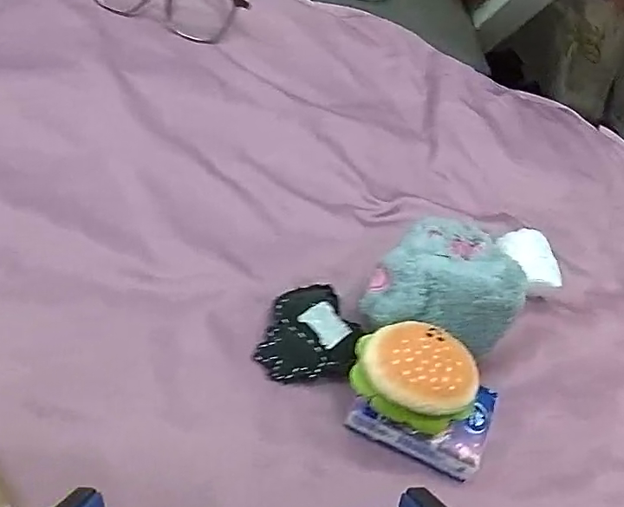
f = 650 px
1. What's the range from the camera to the pink bedspread at pixel 104,219? (in centimetres) A rough figure will do.
about 37 cm
2. Give me the range from the camera to the tissue pack at pixel 436,446. (in centimetres) A rough figure will do.
about 31 cm
3. How far into the scene is the burger plush at pixel 420,367, counting from the camera? (in centimetres) A rough figure will do.
about 31 cm
4. What's the distance to the black pouch at pixel 303,336 from the camera position? (in centimetres) A rough figure will do.
about 35 cm
5. distance the burger plush at pixel 420,367 and point 325,254
(in centimetres) A rough figure will do.
about 12 cm
6. Can you tell me which is farther away, point 423,46 or the grey plush at pixel 442,280?
point 423,46
7. Range to point 596,307? (in centimetres) A rough figure will do.
about 45 cm
